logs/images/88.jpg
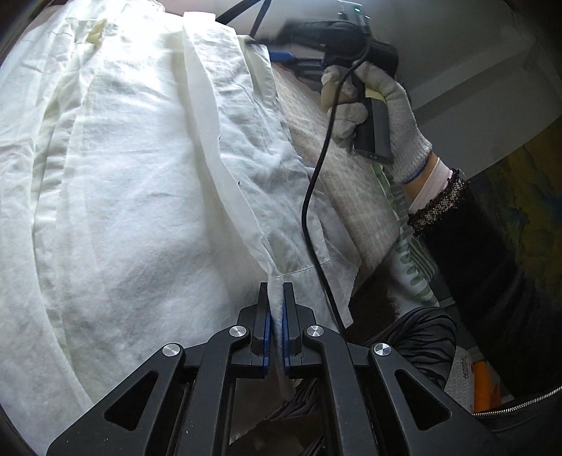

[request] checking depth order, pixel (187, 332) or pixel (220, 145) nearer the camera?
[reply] pixel (187, 332)
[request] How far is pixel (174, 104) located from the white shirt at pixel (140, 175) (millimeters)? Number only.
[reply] 77
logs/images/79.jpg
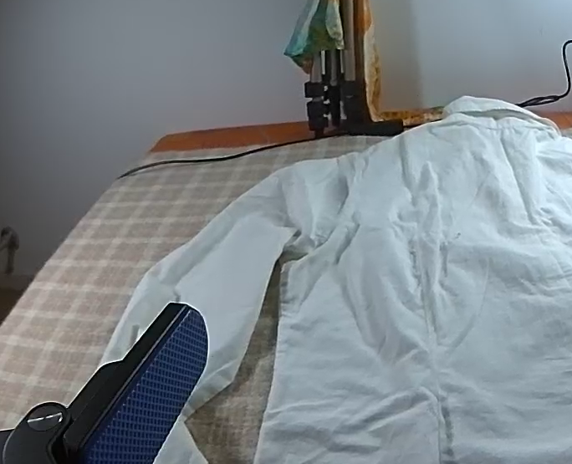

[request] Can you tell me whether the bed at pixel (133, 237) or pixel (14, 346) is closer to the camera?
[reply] pixel (14, 346)
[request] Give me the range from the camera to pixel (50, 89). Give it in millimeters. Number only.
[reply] 823
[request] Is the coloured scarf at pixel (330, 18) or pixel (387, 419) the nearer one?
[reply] pixel (387, 419)
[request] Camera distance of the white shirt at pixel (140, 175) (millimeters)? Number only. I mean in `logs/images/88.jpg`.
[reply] 93
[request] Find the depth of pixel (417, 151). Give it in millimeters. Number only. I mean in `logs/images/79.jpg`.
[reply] 573
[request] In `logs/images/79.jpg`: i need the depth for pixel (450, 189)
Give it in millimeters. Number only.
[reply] 508
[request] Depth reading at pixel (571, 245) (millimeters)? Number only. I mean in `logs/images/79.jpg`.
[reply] 401
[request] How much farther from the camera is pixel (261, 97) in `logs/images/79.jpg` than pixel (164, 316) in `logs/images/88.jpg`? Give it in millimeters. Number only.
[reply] 676
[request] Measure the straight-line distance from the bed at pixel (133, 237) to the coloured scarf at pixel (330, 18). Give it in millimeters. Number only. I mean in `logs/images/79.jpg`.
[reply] 351
